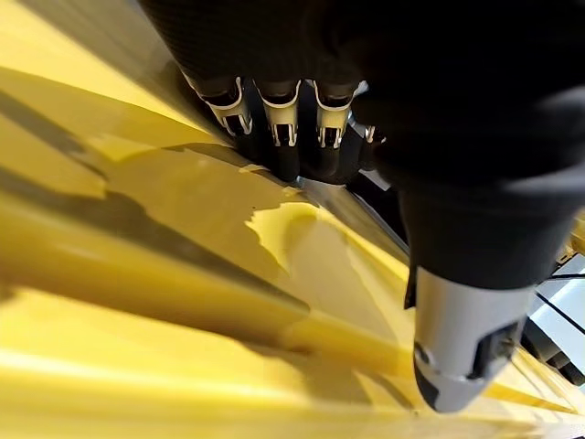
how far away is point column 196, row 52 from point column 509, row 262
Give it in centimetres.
Approximately 9.7 centimetres.
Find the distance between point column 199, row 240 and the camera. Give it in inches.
I'd estimate 3.0 inches.
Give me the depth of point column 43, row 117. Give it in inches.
The camera is 2.8 inches from point column 43, row 117.
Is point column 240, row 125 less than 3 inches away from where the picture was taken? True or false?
False
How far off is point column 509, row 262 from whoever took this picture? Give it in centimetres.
The depth is 5.8 centimetres.
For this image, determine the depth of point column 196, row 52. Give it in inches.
It's 3.3 inches away.
